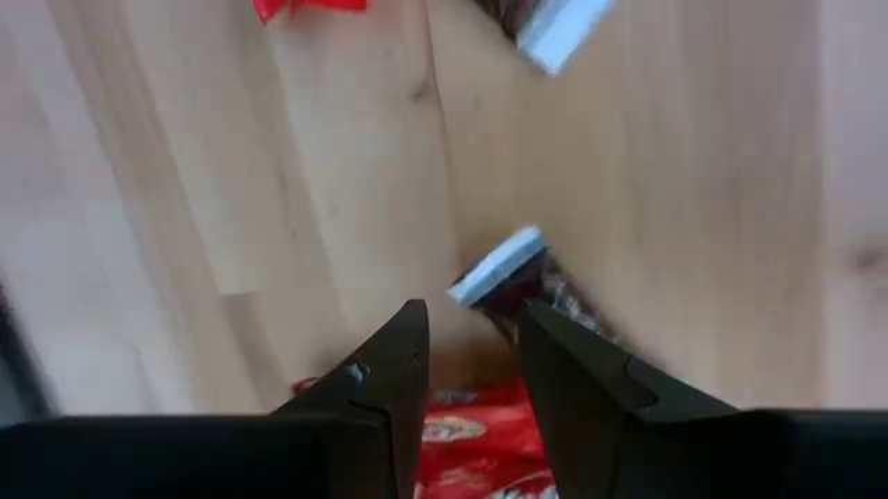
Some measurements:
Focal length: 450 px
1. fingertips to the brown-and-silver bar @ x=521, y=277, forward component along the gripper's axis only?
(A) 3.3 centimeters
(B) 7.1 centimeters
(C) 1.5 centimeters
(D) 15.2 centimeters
C
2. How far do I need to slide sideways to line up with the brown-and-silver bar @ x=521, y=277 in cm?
right by 1.1 centimeters
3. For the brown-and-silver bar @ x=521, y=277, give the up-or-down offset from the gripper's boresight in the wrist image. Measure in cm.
up by 0.5 centimeters
